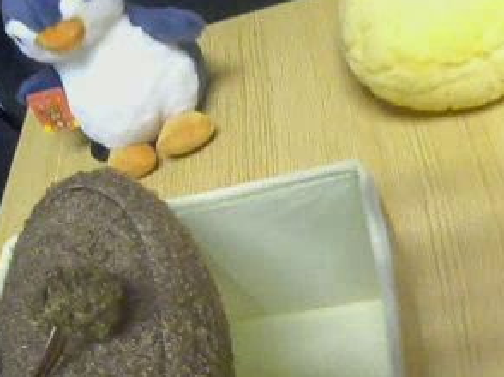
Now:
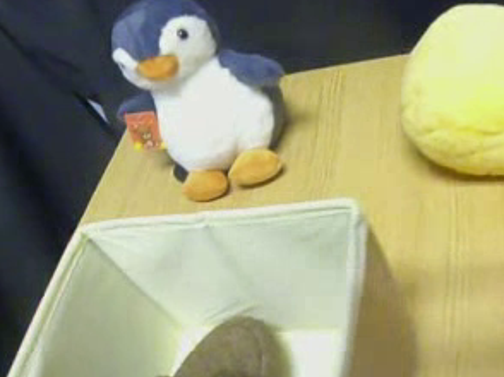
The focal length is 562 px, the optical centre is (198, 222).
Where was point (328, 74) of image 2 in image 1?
[245, 23]
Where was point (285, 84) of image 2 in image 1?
[203, 38]
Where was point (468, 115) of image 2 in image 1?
[429, 47]
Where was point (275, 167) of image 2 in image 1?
[206, 130]
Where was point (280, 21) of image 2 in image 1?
out of view
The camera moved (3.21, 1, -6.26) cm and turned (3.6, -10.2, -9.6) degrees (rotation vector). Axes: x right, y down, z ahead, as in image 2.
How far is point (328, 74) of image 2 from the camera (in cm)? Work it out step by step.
Match in image 1: (245, 23)
Lens distortion: too large to triangulate
Depth ≈ 63.5 cm
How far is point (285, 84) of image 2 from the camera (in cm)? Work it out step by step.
Match in image 1: (203, 38)
Lens distortion: too large to triangulate
Depth ≈ 67.3 cm
